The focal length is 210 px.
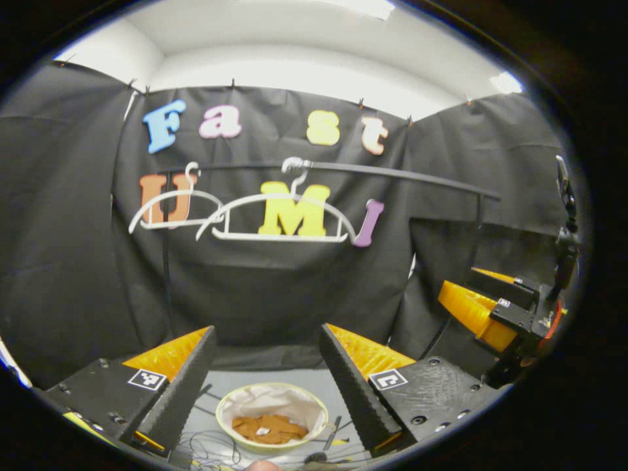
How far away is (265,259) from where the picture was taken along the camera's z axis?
0.994m

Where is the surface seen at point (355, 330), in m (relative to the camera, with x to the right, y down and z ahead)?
(0.276, 0.639, 1.128)

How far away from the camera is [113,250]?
70.5cm

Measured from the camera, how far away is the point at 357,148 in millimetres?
987

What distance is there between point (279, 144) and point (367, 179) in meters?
0.491

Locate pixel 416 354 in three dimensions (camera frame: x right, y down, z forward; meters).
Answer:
(0.663, 0.778, 0.955)

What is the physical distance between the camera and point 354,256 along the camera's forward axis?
1108 mm

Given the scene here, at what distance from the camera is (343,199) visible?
103.4cm

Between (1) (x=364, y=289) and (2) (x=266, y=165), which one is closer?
(2) (x=266, y=165)

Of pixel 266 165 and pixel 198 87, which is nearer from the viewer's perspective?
pixel 266 165

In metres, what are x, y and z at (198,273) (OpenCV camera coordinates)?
(-0.573, 0.222, 0.917)

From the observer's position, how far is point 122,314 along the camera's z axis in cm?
69.9

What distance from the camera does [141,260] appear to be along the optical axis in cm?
83.3

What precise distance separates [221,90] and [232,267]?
114.9 centimetres

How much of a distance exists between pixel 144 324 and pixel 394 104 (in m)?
2.250

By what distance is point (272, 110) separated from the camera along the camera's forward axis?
929mm

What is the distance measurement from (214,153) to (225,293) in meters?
0.827

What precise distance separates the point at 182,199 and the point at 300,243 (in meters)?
0.635

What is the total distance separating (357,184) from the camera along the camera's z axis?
1.034 m

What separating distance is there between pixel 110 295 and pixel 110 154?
2.894 ft

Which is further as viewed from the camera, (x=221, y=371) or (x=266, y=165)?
(x=221, y=371)
